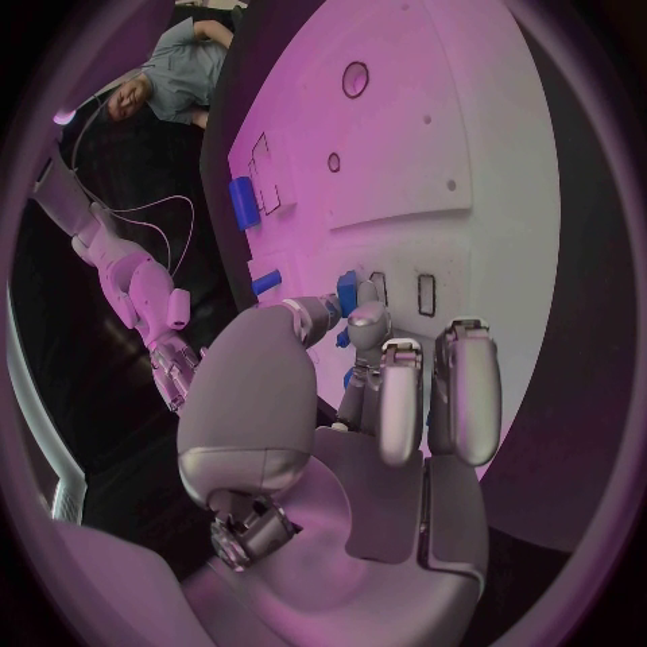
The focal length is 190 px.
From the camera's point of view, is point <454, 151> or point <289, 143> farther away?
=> point <289, 143>
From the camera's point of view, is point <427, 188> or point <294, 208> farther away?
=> point <294, 208>
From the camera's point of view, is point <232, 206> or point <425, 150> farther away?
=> point <232, 206>
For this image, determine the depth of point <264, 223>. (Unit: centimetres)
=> approximately 22.6 cm
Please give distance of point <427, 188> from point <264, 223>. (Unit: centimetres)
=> approximately 20.8 cm
